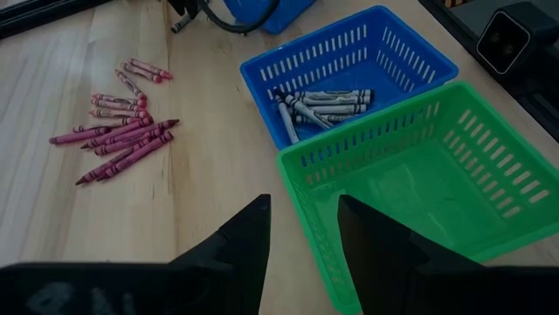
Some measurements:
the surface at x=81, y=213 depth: 28.8 centimetres
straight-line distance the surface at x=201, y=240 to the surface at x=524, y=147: 24.7 centimetres
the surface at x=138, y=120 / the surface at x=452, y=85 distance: 32.1 centimetres
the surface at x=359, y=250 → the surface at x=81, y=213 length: 30.6 centimetres
